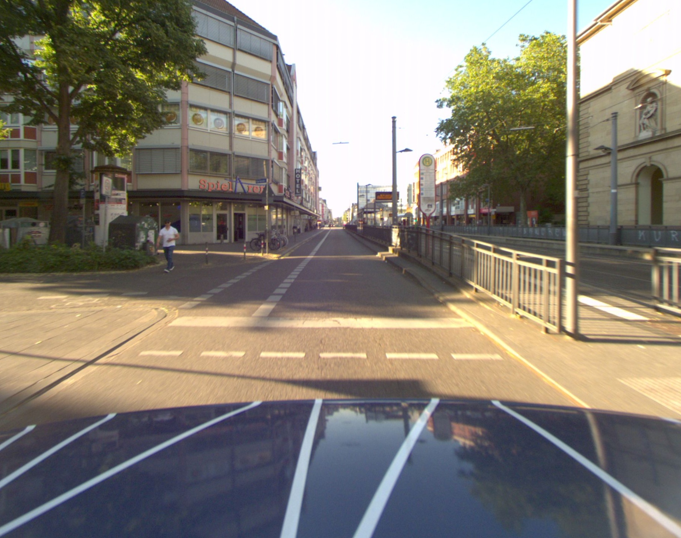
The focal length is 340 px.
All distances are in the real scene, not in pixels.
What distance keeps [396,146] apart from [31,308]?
14.6 m

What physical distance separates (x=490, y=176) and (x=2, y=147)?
43.6 m

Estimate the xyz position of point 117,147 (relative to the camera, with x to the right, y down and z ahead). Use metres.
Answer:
(-10.20, -5.49, 14.45)

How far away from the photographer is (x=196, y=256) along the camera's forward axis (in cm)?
1603

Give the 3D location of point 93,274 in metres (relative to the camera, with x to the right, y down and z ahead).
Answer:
(-7.70, 0.17, 10.29)

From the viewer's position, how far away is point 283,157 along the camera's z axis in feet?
98.7

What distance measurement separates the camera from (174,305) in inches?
268

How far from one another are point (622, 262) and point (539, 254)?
3.12 m

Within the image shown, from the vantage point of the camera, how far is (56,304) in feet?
22.4

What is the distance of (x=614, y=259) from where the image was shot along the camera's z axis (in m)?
14.1

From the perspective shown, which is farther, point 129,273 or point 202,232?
point 202,232

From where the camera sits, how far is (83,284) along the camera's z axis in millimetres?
9033

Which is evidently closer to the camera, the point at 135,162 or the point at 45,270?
the point at 45,270

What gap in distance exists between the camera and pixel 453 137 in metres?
38.8

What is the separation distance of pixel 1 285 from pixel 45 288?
154 centimetres

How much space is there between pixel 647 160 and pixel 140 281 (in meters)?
27.8

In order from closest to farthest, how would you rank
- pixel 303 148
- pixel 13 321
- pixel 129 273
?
pixel 13 321
pixel 129 273
pixel 303 148

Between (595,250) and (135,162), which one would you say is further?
(135,162)

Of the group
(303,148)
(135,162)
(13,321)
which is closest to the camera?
(13,321)

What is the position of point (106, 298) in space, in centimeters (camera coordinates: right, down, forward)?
(-522, 65, 743)

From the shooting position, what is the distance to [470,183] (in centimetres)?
4046

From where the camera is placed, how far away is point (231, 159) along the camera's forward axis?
23.6m

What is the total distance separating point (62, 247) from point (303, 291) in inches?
396
